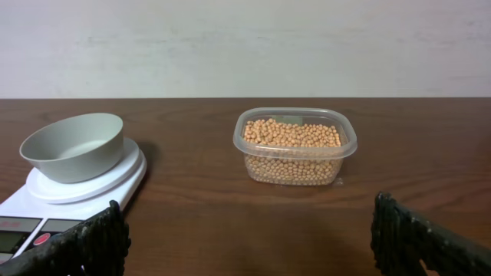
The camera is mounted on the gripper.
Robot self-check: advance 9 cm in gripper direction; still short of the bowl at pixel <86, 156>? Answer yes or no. yes
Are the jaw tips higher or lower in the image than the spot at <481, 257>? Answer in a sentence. The jaw tips are higher in the image.
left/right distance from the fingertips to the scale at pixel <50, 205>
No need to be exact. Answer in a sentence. The lateral move that lines the hand up with the scale at pixel <50, 205> is 24 cm left.
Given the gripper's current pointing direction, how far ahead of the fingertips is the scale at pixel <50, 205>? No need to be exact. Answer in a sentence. The fingertips would draw even with the scale at pixel <50, 205> after a forward move of 17 cm.
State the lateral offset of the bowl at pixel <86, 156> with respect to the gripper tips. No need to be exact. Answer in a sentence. Lining my fingers up with the bowl at pixel <86, 156> takes a sideways move of 19 cm left.
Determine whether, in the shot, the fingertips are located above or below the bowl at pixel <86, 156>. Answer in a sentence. In the shot, the fingertips are below the bowl at pixel <86, 156>.
